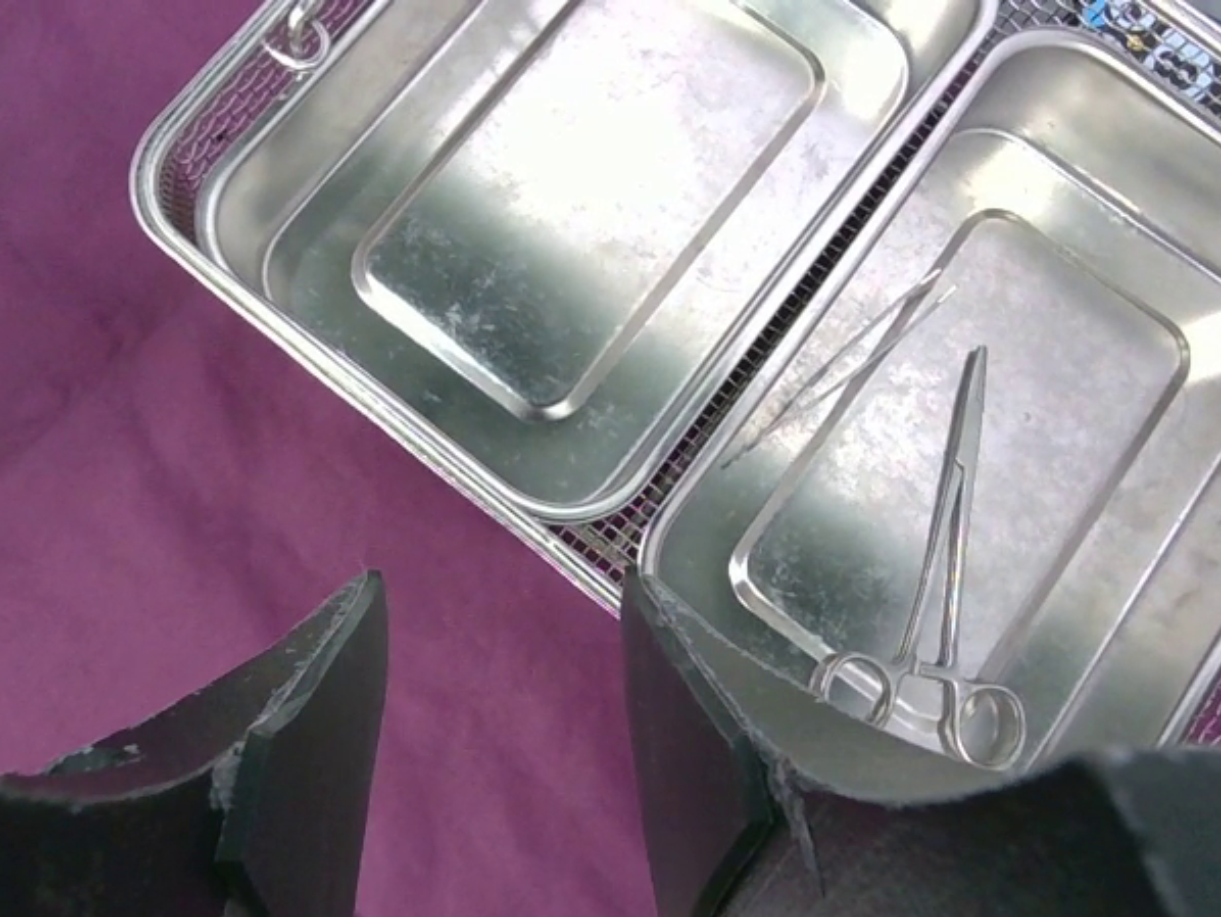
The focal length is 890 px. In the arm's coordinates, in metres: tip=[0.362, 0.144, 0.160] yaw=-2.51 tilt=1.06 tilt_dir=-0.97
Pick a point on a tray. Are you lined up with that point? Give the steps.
Tray: at (1162, 280)
Where the gripper would land if it went straight down: (485, 618)
Gap right in the image ≈ 0.242 m
Gap up in the image ≈ 0.121 m
Image right, in the arm's axes = (cos(yaw), sin(yaw)) = (cos(-2.51), sin(-2.51)) = (-0.807, -0.590)
Image up, in the arm's axes = (-sin(yaw), cos(yaw)) = (0.590, -0.807)
Move = gap right × image right + gap up × image up = 0.242 × (-0.807, -0.590) + 0.121 × (0.590, -0.807) = (-0.124, -0.240) m
Goal = tip + move = (0.362, 0.144) + (-0.124, -0.240) = (0.238, -0.096) m
Length of the move = √((-0.124)² + (-0.240)²) = 0.270 m
Lined up (within 0.02 m)? 0.270 ≥ 0.02, so no
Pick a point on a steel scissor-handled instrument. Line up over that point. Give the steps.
Steel scissor-handled instrument: at (977, 699)
Where the gripper would land if it went straight down: (485, 618)
Gap right in the image ≈ 0.162 m
Gap up in the image ≈ -0.026 m
Image right, in the arm's axes = (cos(yaw), sin(yaw)) = (cos(-2.51), sin(-2.51)) = (-0.807, -0.590)
Image up, in the arm's axes = (-sin(yaw), cos(yaw)) = (0.590, -0.807)
Move = gap right × image right + gap up × image up = 0.162 × (-0.807, -0.590) + (-0.026) × (0.590, -0.807) = (-0.146, -0.075) m
Goal = tip + move = (0.362, 0.144) + (-0.146, -0.075) = (0.216, 0.069) m
Length of the move = √((-0.146)² + (-0.075)²) = 0.164 m
Lined up before the move (within 0.02 m)? 0.164 ≥ 0.02, so no
